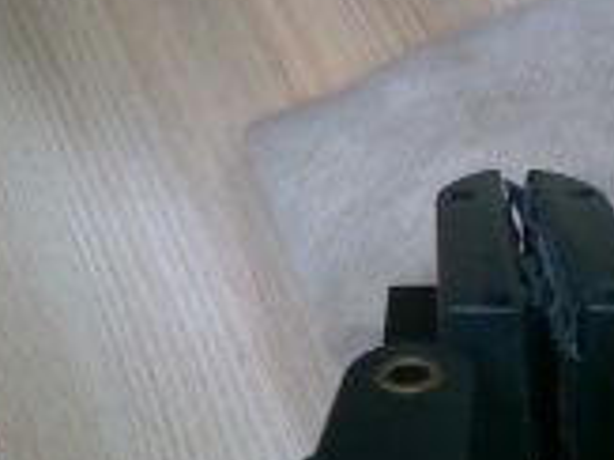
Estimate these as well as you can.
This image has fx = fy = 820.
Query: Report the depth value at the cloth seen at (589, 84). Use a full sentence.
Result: Judging by eye, the cloth seen at (589, 84) is 6.3 inches from the camera.
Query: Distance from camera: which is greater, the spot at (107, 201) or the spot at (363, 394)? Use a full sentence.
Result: Checking the spot at (107, 201) against the spot at (363, 394), the farther from the camera turns out to be the spot at (107, 201).
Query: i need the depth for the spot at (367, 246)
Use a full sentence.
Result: In this image, the depth of the spot at (367, 246) is roughly 6.4 inches.
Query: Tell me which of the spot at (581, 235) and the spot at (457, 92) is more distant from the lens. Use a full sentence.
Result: Of the spot at (581, 235) and the spot at (457, 92), the one farther from the camera is the spot at (457, 92).
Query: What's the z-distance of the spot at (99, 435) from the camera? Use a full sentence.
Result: The spot at (99, 435) has a depth from the camera of 6.6 inches.
